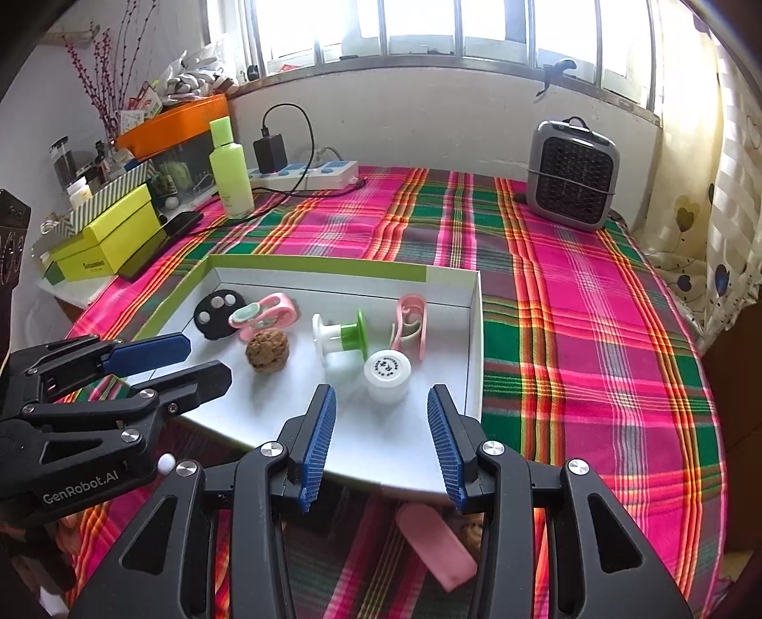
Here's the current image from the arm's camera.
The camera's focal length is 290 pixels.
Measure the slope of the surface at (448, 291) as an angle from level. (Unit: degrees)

About 86 degrees.

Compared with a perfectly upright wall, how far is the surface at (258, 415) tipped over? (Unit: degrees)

About 89 degrees.

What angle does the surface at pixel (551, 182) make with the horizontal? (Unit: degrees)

About 87 degrees.

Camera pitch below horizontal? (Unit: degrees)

About 44 degrees.

